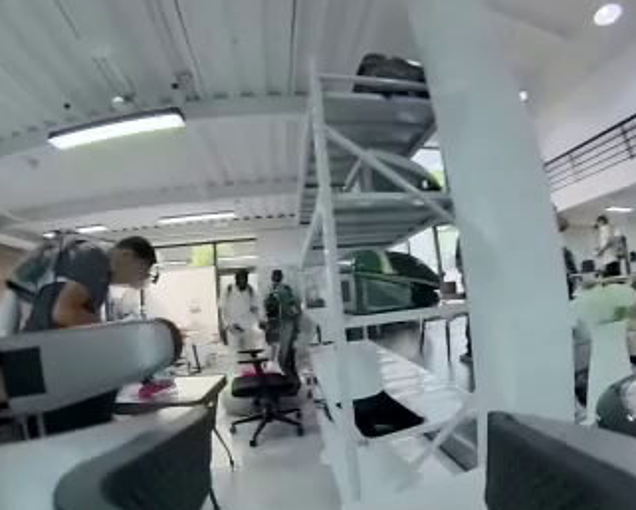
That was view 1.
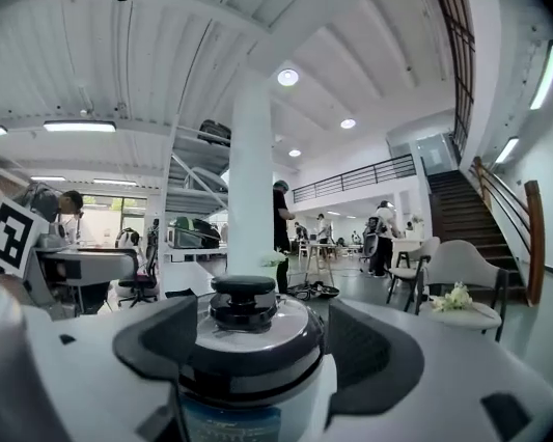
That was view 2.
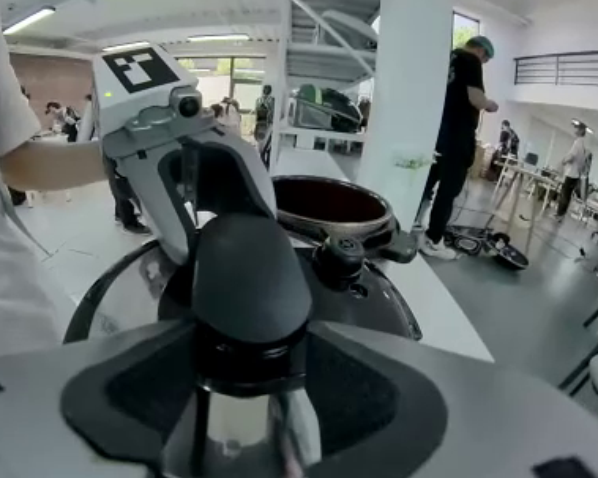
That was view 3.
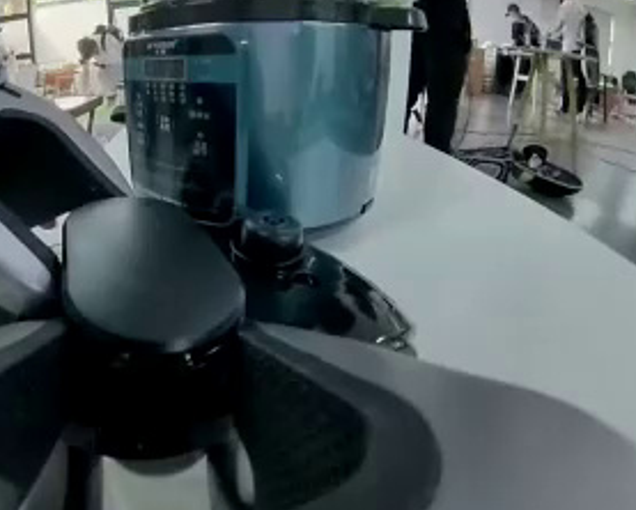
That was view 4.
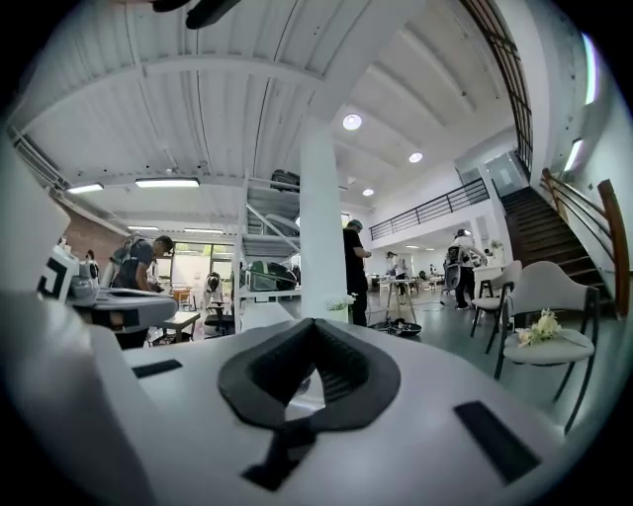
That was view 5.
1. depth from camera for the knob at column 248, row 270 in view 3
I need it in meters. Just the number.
0.12
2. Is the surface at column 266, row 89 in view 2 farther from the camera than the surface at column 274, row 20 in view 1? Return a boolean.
false
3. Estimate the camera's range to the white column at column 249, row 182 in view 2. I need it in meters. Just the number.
0.98
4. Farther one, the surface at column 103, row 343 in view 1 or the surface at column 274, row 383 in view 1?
surface at column 274, row 383 in view 1
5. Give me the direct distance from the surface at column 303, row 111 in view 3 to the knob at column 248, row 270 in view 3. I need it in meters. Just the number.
1.20
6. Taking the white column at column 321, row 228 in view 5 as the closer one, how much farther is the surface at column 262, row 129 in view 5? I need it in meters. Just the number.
0.57
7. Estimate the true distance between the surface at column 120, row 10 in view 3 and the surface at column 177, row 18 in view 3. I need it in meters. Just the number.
1.06
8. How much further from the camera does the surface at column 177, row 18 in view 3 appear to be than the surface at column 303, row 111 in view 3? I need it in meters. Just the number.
1.73
